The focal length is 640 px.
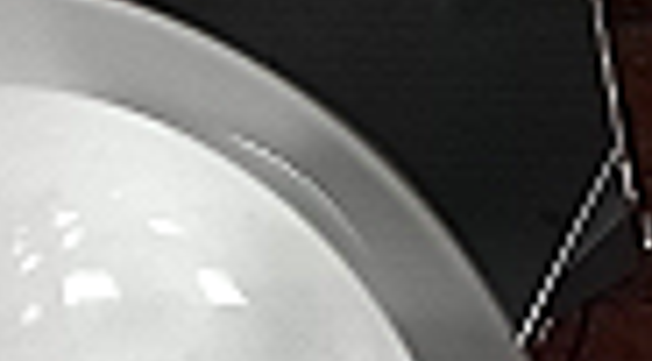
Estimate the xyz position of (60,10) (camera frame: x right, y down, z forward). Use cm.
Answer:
(-5.2, -3.4, 12.7)

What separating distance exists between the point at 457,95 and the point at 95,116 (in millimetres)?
311

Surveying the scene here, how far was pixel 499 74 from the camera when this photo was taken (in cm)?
41.0

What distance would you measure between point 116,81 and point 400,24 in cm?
32.4

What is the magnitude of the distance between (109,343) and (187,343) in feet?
0.062

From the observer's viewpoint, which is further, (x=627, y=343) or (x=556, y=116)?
(x=627, y=343)

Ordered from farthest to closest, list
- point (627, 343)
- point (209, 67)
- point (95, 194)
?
point (627, 343), point (95, 194), point (209, 67)

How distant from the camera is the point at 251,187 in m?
0.139

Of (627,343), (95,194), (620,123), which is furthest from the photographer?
(627,343)

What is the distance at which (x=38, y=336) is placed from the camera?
0.157m

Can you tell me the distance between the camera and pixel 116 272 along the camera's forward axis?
15.4 centimetres

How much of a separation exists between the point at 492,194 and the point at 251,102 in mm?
304

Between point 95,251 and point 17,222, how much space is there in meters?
0.020

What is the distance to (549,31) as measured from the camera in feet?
1.321

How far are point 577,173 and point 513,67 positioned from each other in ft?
0.260

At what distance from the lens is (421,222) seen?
0.119 meters

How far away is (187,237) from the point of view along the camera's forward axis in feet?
0.489

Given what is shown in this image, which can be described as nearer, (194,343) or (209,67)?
(209,67)

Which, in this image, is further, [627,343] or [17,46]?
[627,343]

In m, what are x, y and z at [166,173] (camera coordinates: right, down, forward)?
(-0.035, -0.002, 0.144)

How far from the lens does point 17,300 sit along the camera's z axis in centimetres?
15.6

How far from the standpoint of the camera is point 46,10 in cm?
12.8

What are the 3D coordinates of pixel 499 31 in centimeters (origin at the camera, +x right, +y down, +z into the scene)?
(11.4, -9.8, 41.2)
